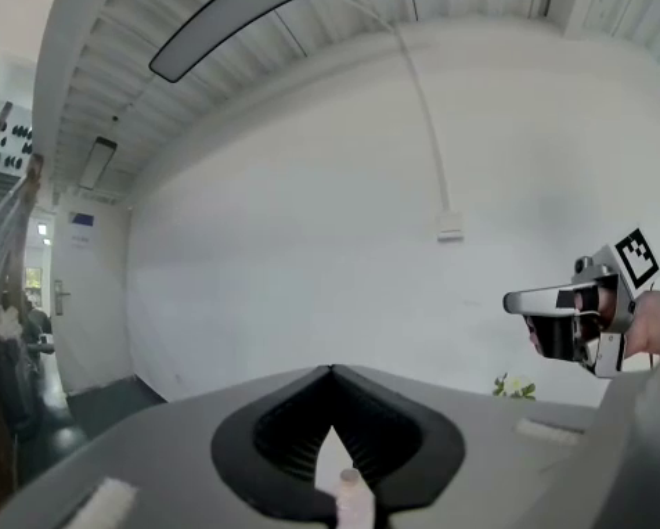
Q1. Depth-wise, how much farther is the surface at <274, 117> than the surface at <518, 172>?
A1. About 506 millimetres

